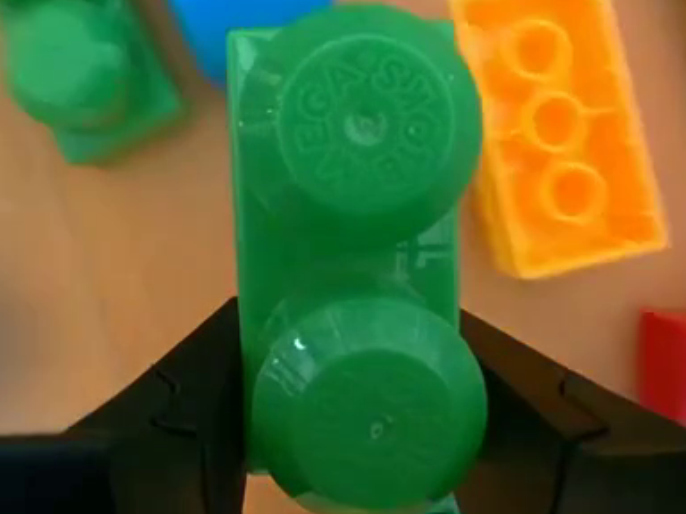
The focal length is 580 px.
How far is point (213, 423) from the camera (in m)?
0.063
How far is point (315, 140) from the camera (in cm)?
6.8
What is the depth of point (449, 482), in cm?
6.6
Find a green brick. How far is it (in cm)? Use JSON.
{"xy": [351, 95], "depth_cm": 6.8}
